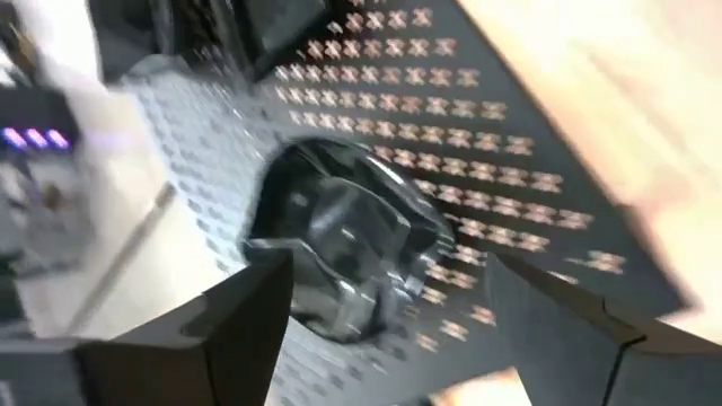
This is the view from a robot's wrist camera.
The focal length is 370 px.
Depth of the glossy plate at (351, 249) from the viewer in millimetres? Number only.
163

Work out how far left or right the glossy plate at (351, 249) is from the claw. Answer in millimetres. Number only. Positive means left.
+16

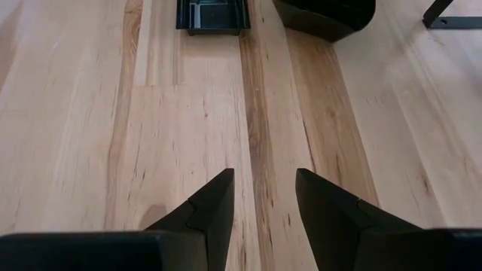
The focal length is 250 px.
Depth of the small square plate at (212, 16) from the viewer in millimetres? Number only.
220

Work out how far left or right the small square plate at (212, 16) is from the claw. Answer in millimetres. Number only. Positive means left.
+41

